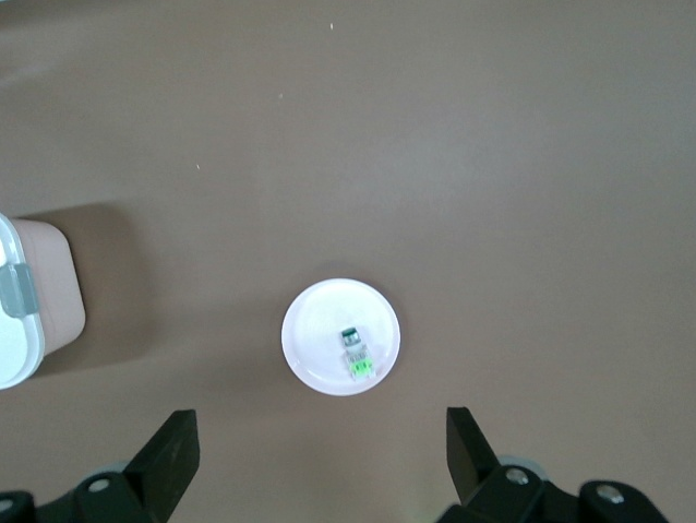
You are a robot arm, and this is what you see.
Question: please estimate depth for the spot at <453, 382>
Give it in mm.
Answer: 675 millimeters, roughly.

Question: Could you estimate how far the spot at <358, 226> is from the camera? Give it in mm.
Answer: Close to 658 millimeters.

Question: The spot at <282, 422> is how far from the camera? Give it in mm.
Answer: It's 689 millimeters away.

Question: What depth would a depth sensor at the camera report for the spot at <566, 197>? Give it in mm.
Answer: It's about 645 millimeters away.

Question: what depth is the spot at <522, 393> at
Give it in mm.
Answer: Depth: 674 millimeters.

